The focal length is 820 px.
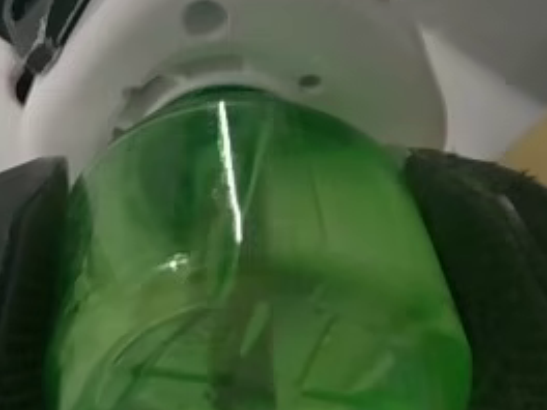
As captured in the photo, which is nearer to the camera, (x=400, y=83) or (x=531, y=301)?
(x=531, y=301)

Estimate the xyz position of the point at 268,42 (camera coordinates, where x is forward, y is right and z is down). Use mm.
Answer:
(103, -1, -21)

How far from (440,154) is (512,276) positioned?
0.021 m

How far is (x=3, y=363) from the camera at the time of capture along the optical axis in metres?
0.065

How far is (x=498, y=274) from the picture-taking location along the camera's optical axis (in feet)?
0.257

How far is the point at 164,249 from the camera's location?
81 mm

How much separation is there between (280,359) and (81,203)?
27 mm

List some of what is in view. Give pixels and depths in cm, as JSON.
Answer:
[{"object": "green bottle", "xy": [255, 315], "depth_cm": 7.6}]

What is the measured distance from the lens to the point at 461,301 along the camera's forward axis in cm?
8.6

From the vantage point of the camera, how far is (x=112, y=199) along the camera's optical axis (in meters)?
0.087

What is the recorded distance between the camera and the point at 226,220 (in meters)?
0.083

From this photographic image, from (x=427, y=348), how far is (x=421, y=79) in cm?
4.6

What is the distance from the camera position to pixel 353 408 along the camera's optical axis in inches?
3.25

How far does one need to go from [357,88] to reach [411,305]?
0.041m

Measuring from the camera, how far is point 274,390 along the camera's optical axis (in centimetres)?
8.0

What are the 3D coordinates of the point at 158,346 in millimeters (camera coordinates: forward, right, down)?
(75, -11, 13)

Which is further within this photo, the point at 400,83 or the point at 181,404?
the point at 400,83
